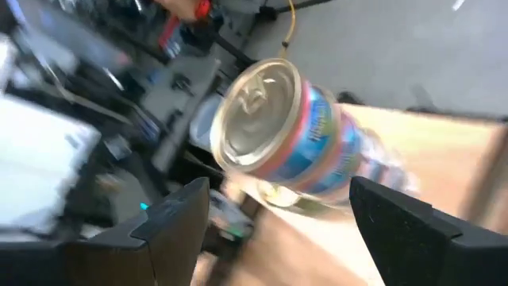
How much do the fingers need to go left or right to get in line with the blue-labelled tin at (316, 134) (inches)? Reply in plain English.
Best guess: 1.1 inches to the right.

What is the depth value of the blue-labelled tin at (316, 134) (inches)? Reply in plain English.
6.8 inches.

